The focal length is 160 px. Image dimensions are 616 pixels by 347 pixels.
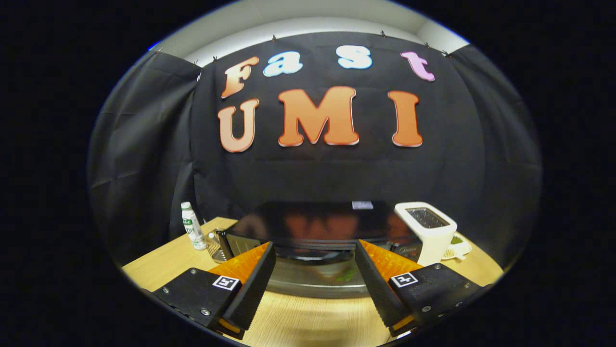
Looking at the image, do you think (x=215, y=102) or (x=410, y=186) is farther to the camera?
(x=215, y=102)

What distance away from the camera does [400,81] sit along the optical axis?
534 mm

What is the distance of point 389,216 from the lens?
0.269m

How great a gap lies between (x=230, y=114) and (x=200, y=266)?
80.6 centimetres

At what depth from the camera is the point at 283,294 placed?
22.9cm

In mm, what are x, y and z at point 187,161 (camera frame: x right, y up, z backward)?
(-770, 128, -734)

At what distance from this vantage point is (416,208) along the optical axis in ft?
1.203

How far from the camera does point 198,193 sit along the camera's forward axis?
793 millimetres

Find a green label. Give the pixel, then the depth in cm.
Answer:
(187, 222), 34.9 cm

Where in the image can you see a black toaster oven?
(313, 221)

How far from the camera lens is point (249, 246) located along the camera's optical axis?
0.667 ft

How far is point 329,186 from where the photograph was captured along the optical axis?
2.150 ft

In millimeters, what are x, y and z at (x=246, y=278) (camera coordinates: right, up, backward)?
(-45, -76, -78)

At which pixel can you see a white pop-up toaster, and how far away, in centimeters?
(426, 231), 23.2 centimeters

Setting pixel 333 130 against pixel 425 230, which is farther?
pixel 333 130

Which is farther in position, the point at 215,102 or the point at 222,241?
the point at 215,102

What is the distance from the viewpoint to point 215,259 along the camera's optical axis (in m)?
0.325

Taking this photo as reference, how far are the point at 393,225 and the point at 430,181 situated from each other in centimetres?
53.4

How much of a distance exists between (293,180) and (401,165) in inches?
18.47

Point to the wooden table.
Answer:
(298, 323)

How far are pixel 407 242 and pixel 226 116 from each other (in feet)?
3.102

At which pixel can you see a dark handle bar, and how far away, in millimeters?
(313, 254), 177 millimeters
